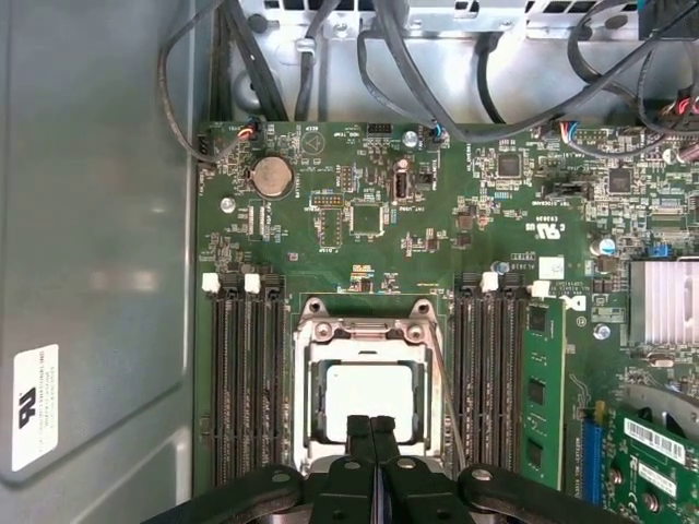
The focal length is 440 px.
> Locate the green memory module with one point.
(x=541, y=382)
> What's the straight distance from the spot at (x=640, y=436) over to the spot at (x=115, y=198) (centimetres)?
~23.3 centimetres
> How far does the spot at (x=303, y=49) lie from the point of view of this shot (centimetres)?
Looks like 23.7 centimetres.
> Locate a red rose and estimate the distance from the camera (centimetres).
The camera can't see the red rose from here.
